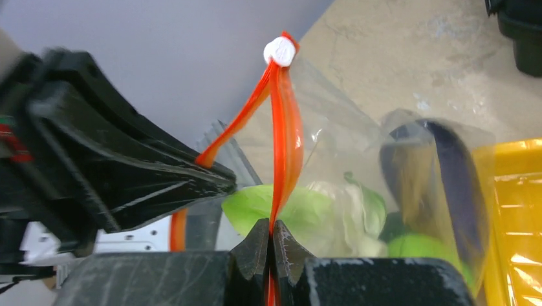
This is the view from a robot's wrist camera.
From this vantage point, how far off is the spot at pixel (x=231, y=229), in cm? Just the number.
34.3

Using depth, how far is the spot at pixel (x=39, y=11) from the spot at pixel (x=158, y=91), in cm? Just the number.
19.7

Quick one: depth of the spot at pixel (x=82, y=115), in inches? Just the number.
5.1

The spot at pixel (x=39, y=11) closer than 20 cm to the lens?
No.

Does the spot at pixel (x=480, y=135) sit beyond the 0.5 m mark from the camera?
No.

